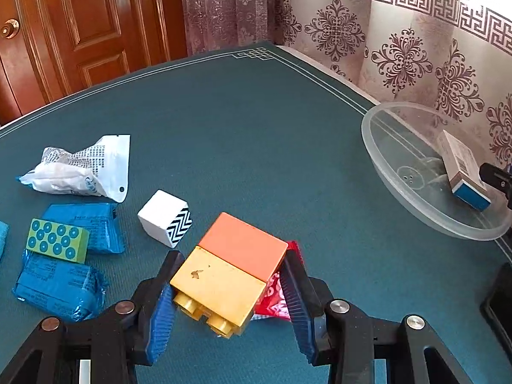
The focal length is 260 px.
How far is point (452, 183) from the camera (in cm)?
22.0
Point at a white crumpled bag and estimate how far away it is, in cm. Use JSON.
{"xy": [83, 170], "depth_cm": 22.1}
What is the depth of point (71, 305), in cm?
15.1
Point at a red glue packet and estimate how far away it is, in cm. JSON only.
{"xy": [273, 298], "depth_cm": 15.4}
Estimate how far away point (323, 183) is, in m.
0.25
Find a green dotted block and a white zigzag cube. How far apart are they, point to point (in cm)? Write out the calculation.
Green dotted block: pixel (57, 241), depth ≈ 17.7 cm
White zigzag cube: pixel (165, 218), depth ≈ 19.5 cm
Difference across the image ≈ 9.4 cm
Depth difference = 19.5 − 17.7 = 1.8 cm
Total distance = √(difference across the image² + depth difference²) = √(9.4² + 1.8²) = 9.6 cm
